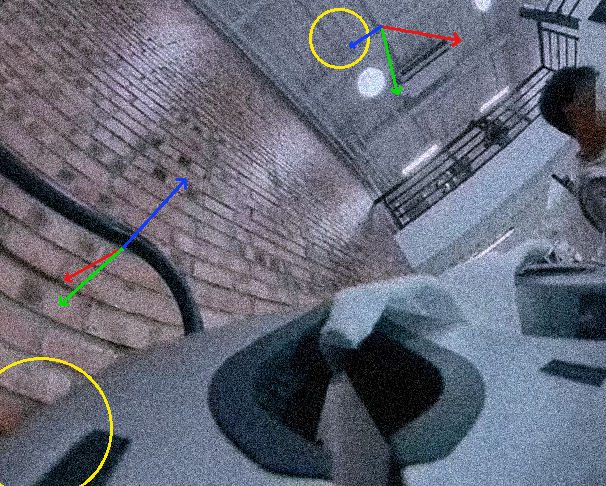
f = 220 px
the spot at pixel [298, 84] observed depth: 3581 mm
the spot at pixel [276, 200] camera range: 1070 mm
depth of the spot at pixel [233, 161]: 943 mm
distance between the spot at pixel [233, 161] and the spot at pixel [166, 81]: 503 mm
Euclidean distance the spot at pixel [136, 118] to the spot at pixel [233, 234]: 496 mm
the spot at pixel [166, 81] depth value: 783 mm
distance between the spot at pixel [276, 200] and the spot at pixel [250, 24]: 3712 mm
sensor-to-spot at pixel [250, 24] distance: 2576 mm
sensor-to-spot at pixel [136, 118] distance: 575 mm
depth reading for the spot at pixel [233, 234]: 718 mm
